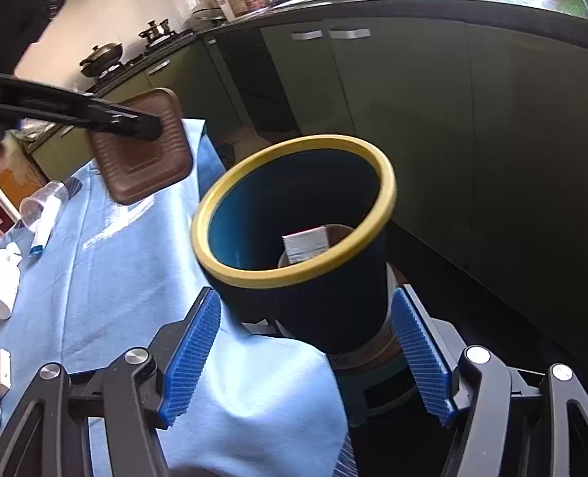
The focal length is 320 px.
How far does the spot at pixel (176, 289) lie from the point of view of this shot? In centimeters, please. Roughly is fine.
23 centimeters
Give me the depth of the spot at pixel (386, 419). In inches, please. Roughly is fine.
27 inches
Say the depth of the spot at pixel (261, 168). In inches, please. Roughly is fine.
17 inches
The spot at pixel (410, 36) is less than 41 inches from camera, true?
Yes
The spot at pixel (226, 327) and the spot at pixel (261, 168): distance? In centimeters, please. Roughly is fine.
25 centimeters
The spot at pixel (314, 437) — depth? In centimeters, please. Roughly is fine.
19 centimeters
